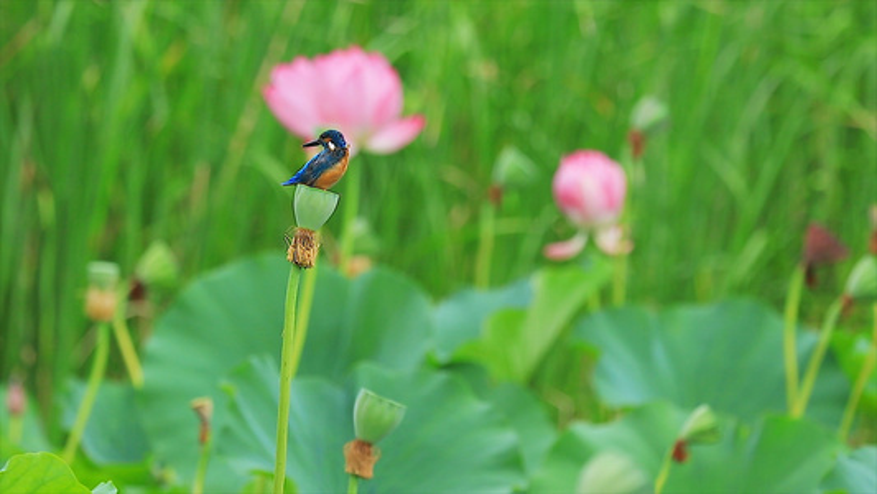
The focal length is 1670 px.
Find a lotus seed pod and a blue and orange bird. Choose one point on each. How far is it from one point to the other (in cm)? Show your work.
Lotus seed pod: at (375, 417), depth: about 247.1 cm
Blue and orange bird: at (324, 162), depth: about 236.7 cm
Offset in the image plane: about 37.8 cm
Depth offset = 247.1 - 236.7 = 10.4 cm
Straight-line distance = sqrt(offset in the image plane^2 + depth offset^2) = sqrt(37.8^2 + 10.4^2) = 39.2 cm
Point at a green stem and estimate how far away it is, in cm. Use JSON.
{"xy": [792, 336], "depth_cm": 373.2}
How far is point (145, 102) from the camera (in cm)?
513.6
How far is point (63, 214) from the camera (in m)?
4.79
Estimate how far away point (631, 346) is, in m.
3.97
